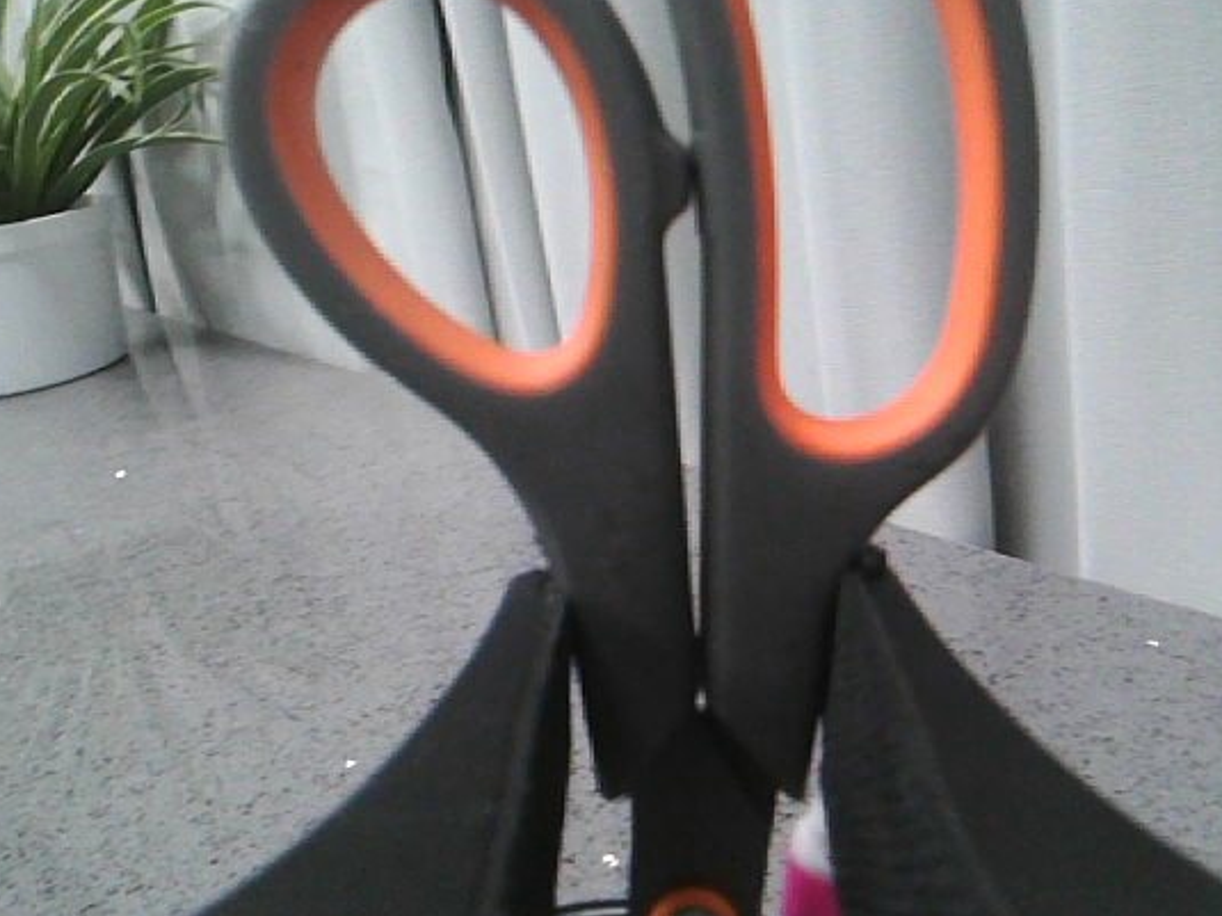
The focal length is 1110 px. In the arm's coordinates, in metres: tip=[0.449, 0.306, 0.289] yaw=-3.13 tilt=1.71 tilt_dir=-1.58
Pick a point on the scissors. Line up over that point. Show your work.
Scissors: pixel (718, 284)
Where the gripper would land: (736, 835)
Offset right in the image ≈ 0.006 m
Offset up in the image ≈ -0.010 m (as if seen from straight overhead; perspective puts the point's pixel above the landing spot)
Image right, in the arm's axes = (cos(yaw), sin(yaw)) = (cos(-3.13), sin(-3.13)) = (-1.000, -0.012)
Image up, in the arm's axes = (-sin(yaw), cos(yaw)) = (0.012, -1.000)
Move = offset right × image right + offset up × image up = 0.006 × (-1.000, -0.012) + (-0.010) × (0.012, -1.000) = (-0.006, 0.010) m
Goal = tip + move = (0.449, 0.306) + (-0.006, 0.010) = (0.443, 0.316) m
Length of the move = √((-0.006)² + 0.010²) = 0.012 m
Already lined up (within 0.02 m)? 0.012 < 0.02, so yes
